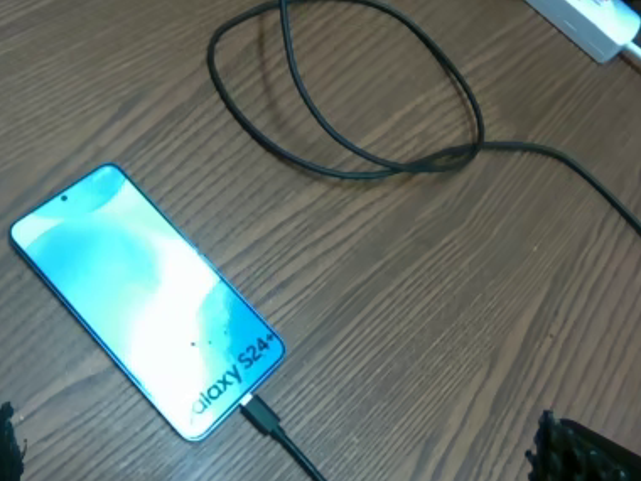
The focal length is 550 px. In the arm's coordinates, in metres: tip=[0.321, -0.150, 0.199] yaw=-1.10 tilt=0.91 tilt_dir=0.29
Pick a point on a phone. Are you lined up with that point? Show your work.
Phone: at (184, 336)
Spot straight below the gripper: (186, 479)
Offset right in the picture ≈ -0.007 m
Offset up in the picture ≈ 0.072 m
Picture right, in the arm's axes = (cos(yaw), sin(yaw)) = (cos(-1.10), sin(-1.10)) = (0.454, -0.891)
Picture up, in the arm's axes = (-sin(yaw), cos(yaw)) = (0.891, 0.454)
Move = offset right × picture right + offset up × picture up = -0.007 × (0.454, -0.891) + 0.072 × (0.891, 0.454) = (0.061, 0.039) m
New position = tip + move = (0.321, -0.150) + (0.061, 0.039) = (0.382, -0.111) m
Distance to move = √(0.061² + 0.039²) = 0.072 m
Lined up (within 0.02 m)? 0.072 ≥ 0.02, so no
